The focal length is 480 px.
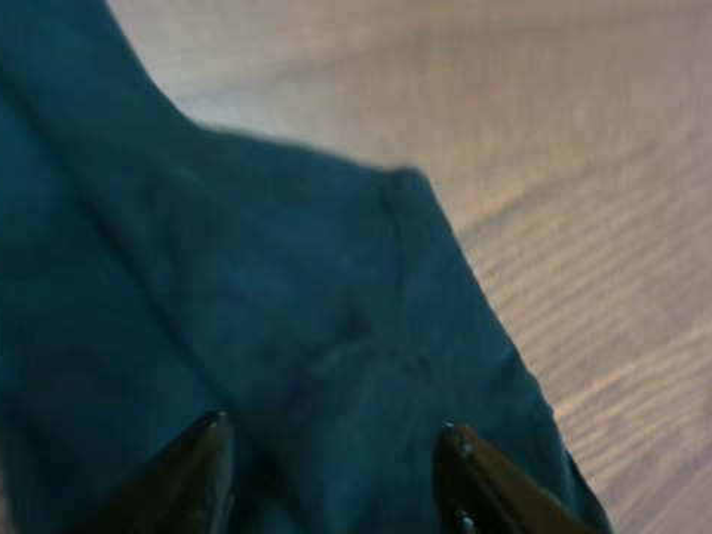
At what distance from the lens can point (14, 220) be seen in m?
0.181

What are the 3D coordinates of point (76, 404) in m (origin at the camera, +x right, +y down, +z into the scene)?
(-0.108, 0.053, 0.181)

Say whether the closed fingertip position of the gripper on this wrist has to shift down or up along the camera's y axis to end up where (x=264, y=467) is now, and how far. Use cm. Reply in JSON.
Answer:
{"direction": "down", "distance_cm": 5.3}

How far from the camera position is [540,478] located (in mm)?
259

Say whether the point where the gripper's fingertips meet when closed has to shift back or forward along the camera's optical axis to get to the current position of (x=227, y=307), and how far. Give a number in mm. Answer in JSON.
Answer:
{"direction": "forward", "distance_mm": 113}

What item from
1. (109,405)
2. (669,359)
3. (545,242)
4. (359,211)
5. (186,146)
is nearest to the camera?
(109,405)

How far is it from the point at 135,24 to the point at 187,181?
75mm

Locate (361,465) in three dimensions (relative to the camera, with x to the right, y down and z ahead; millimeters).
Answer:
(2, 91, 221)

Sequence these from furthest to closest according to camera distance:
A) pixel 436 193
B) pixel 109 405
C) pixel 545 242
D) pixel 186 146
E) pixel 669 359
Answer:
1. pixel 669 359
2. pixel 545 242
3. pixel 436 193
4. pixel 186 146
5. pixel 109 405

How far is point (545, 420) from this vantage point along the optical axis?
0.874 feet

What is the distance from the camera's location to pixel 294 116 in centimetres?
23.3

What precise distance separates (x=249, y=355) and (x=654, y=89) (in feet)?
1.066

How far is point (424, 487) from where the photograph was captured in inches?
9.16

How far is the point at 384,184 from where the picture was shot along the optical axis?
0.247 meters

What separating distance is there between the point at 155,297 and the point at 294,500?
0.349 feet

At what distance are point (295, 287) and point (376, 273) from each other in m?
0.041

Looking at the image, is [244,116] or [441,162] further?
[441,162]

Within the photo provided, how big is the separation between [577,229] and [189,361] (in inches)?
9.16

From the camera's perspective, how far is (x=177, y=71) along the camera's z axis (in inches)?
8.43

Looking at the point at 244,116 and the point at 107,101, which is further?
the point at 244,116

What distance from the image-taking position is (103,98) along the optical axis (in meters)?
0.198

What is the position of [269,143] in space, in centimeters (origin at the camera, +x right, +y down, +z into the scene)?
(-4.1, -5.9, 22.7)

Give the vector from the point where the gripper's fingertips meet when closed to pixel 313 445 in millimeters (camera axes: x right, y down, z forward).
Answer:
(-14, 46, 119)

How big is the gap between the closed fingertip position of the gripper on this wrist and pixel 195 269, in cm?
13.1

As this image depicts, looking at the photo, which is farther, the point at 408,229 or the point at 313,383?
the point at 408,229

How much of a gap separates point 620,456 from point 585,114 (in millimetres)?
208

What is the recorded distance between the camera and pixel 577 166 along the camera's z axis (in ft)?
0.986
